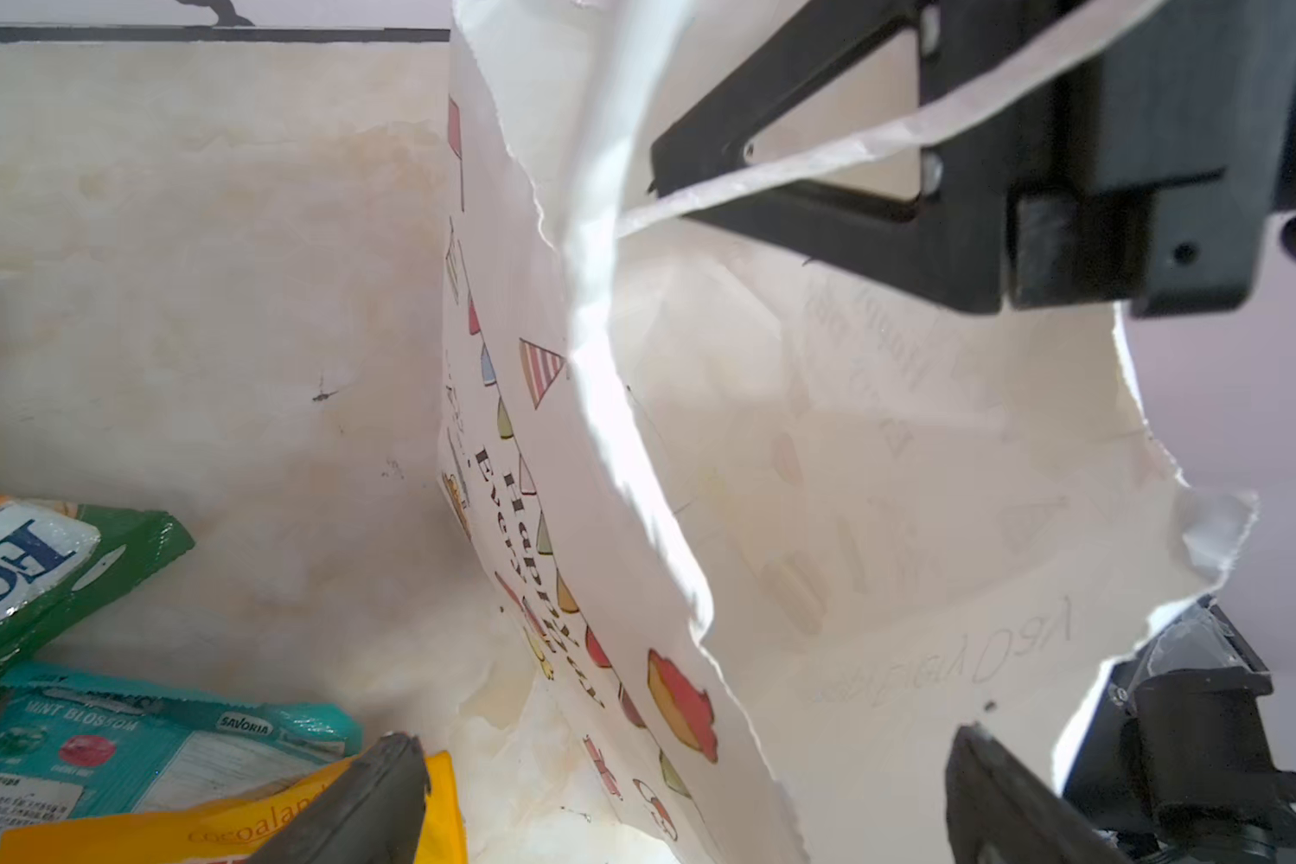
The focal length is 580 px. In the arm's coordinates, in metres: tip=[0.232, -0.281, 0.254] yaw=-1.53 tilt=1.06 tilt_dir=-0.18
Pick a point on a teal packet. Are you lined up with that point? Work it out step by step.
Teal packet: at (137, 742)
Going straight down, the gripper lands at: (495, 807)
Error right in the picture ≈ -0.145 m
Error up in the picture ≈ 0.021 m
Picture right, in the arm's axes = (cos(yaw), sin(yaw)) = (cos(-1.53), sin(-1.53)) = (0.041, -0.999)
Picture up, in the arm's axes = (-sin(yaw), cos(yaw)) = (0.999, 0.041)
Move = error right × picture right + error up × picture up = -0.145 × (0.041, -0.999) + 0.021 × (0.999, 0.041) = (0.015, 0.146) m
New position = tip + move = (0.232, -0.281) + (0.015, 0.146) = (0.247, -0.135) m
Length of the move = √(0.015² + 0.146²) = 0.147 m
Lined up (within 0.02 m)? 0.147 ≥ 0.02, so no
